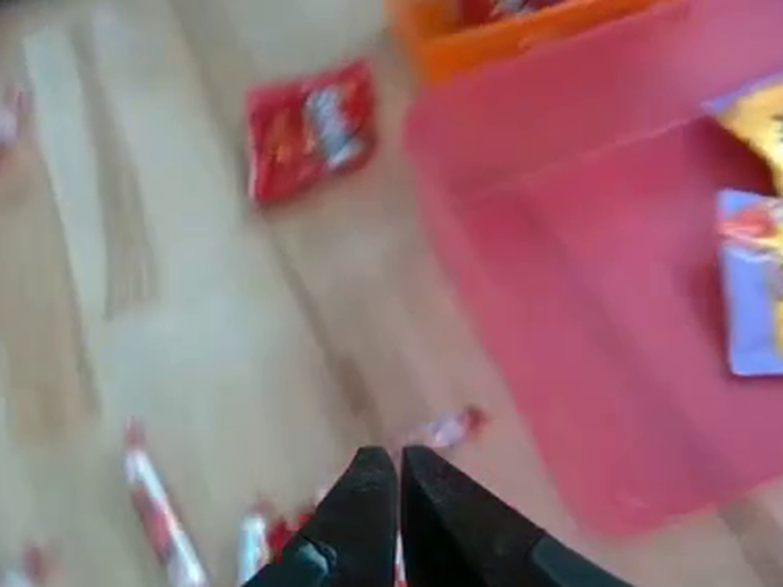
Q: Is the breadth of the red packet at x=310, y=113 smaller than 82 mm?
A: yep
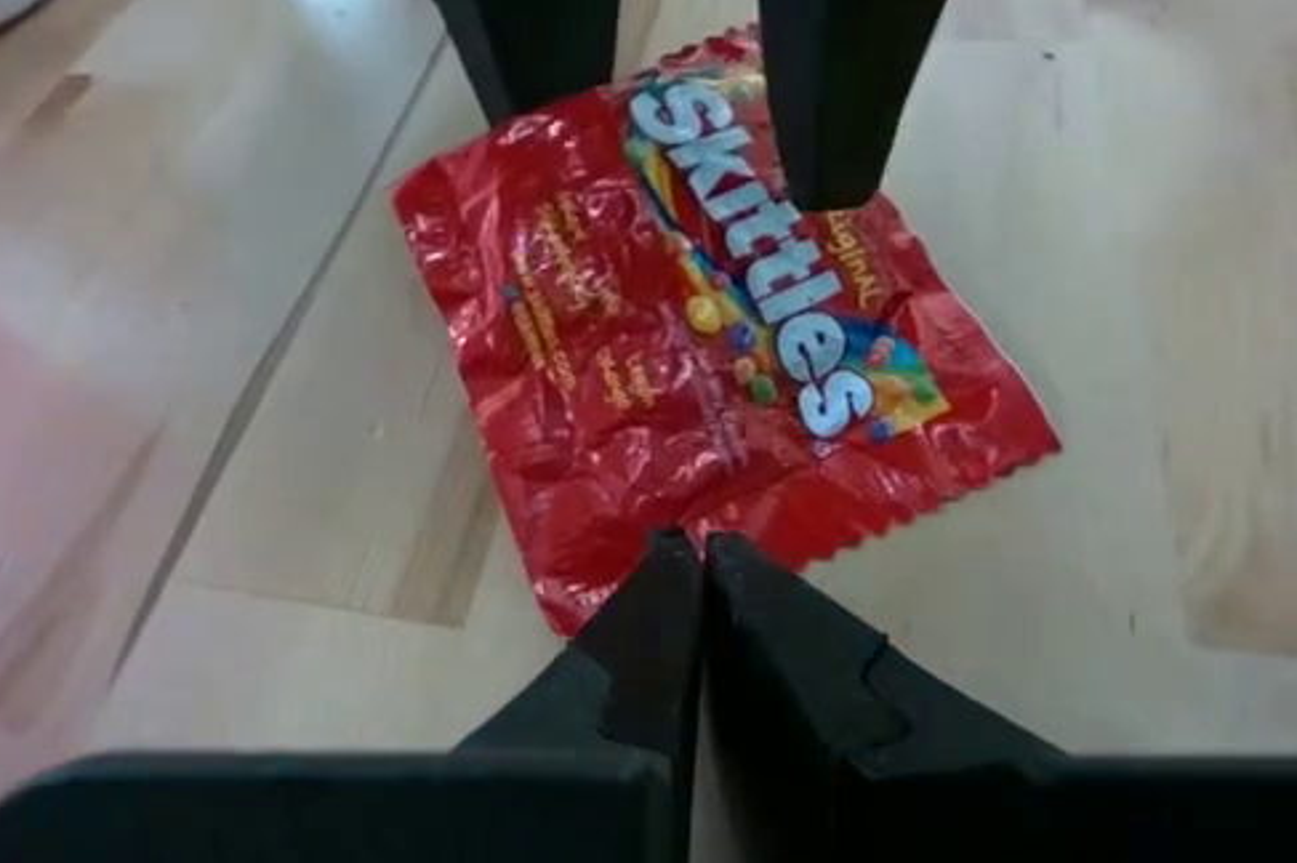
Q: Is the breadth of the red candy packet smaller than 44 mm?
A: nope
